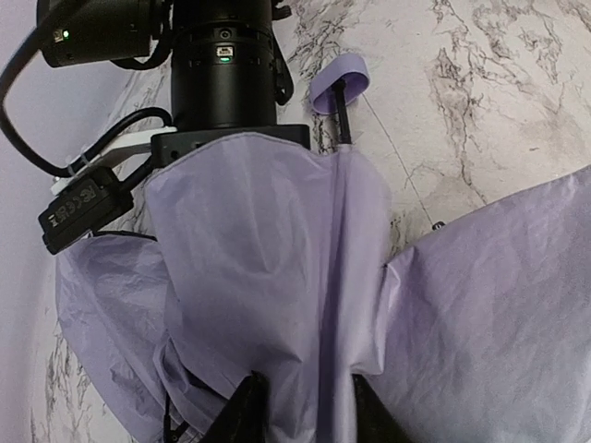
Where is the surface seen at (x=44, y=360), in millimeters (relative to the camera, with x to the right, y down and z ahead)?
(-360, 186, 308)

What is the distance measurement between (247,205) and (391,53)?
226mm

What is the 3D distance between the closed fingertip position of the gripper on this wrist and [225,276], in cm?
4.6

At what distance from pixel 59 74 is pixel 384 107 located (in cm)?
50.3

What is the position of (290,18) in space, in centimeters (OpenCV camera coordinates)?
(-1.3, -25.2, 31.8)

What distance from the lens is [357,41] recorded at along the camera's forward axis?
0.261m

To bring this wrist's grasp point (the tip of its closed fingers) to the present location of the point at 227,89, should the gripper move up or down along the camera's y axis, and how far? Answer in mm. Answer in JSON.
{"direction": "up", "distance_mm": 115}

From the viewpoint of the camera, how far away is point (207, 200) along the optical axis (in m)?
0.104

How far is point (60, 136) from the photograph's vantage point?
384mm

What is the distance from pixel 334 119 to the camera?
238 mm

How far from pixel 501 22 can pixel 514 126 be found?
13.0 centimetres

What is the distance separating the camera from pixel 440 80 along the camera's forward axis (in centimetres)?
21.3

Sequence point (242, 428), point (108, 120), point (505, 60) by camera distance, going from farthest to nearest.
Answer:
point (108, 120) > point (505, 60) > point (242, 428)

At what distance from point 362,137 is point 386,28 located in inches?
5.42

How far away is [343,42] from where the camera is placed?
0.878ft

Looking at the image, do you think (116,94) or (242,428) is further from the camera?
(116,94)

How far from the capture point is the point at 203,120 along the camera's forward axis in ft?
0.427

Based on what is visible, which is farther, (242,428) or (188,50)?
(188,50)

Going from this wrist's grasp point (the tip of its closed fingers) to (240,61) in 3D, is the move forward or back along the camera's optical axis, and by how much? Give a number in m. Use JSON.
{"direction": "forward", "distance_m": 0.035}

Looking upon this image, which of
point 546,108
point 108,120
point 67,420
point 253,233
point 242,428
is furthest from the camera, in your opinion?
point 108,120

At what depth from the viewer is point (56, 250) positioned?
12.6 cm

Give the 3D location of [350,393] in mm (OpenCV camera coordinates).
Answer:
(14, 48, 81)

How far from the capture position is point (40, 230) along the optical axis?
36.7 centimetres

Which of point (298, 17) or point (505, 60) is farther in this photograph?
point (298, 17)

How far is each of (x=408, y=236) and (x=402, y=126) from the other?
84 millimetres

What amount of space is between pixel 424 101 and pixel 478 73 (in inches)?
2.23

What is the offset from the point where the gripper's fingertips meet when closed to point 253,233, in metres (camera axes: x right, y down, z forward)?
(-0.016, -0.051, 0.007)
